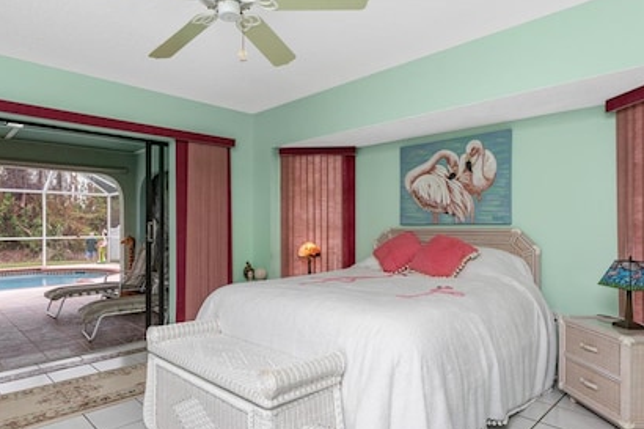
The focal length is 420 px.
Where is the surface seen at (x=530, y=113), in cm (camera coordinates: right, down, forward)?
(170, -83, 360)

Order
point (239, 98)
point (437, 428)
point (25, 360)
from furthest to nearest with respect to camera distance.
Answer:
1. point (239, 98)
2. point (25, 360)
3. point (437, 428)

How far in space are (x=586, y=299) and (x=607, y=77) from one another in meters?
1.69

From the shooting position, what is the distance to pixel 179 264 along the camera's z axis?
176 inches

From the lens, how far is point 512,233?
3770 millimetres

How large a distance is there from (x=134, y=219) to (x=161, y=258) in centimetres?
384

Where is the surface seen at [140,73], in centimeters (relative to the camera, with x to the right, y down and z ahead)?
(-170, -132, 382)

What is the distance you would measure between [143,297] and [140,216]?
132 inches

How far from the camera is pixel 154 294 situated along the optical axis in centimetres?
579

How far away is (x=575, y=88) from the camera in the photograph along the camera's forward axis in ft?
9.73

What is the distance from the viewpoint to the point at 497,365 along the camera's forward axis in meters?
2.50

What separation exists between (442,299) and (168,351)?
163 centimetres

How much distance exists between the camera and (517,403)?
9.20 feet

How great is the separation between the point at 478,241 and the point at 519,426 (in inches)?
65.8

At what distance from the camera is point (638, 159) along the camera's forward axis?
3.02 m

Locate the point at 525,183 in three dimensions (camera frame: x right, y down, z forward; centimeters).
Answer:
(175, -27, 376)

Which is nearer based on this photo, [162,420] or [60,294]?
[162,420]

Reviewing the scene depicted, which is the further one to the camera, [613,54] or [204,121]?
[204,121]

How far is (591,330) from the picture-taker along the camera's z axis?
285 cm

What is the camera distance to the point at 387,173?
15.7 ft

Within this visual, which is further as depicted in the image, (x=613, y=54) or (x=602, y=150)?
(x=602, y=150)

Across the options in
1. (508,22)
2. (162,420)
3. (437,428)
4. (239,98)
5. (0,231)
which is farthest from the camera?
(0,231)

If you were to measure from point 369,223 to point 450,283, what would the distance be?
1.76 meters
